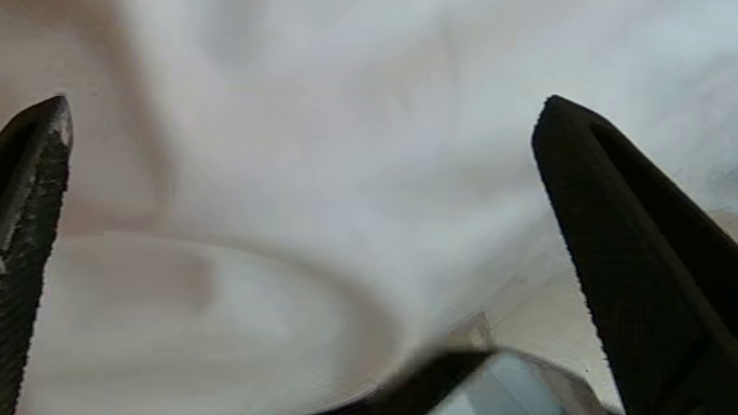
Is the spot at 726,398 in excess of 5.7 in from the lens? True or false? false
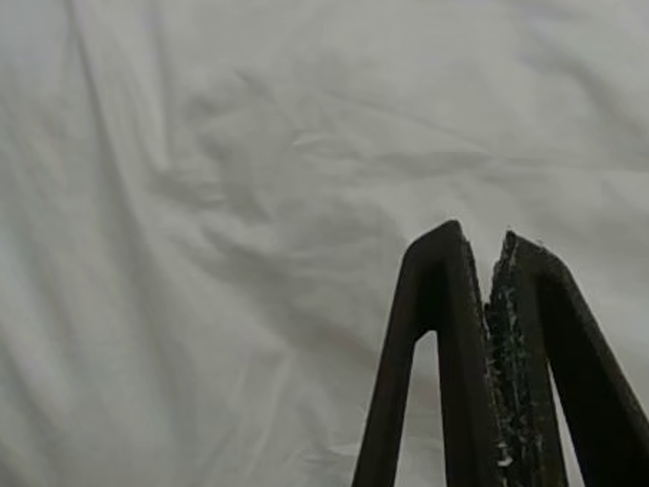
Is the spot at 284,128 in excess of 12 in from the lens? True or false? true
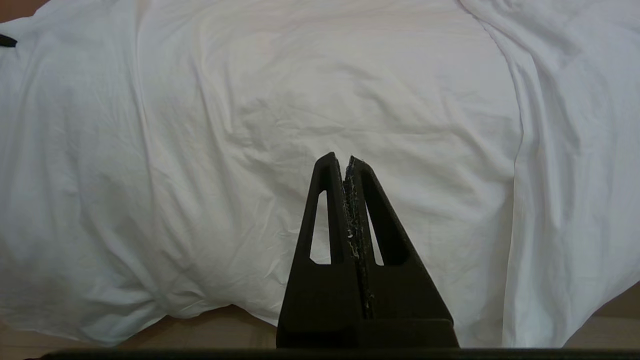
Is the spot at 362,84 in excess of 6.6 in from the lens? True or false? true
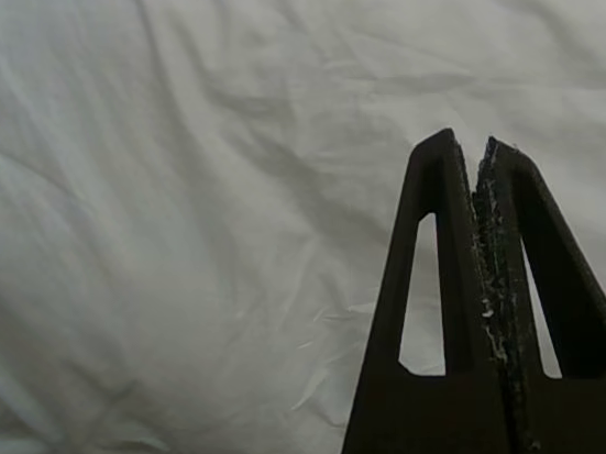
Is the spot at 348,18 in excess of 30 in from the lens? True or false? false
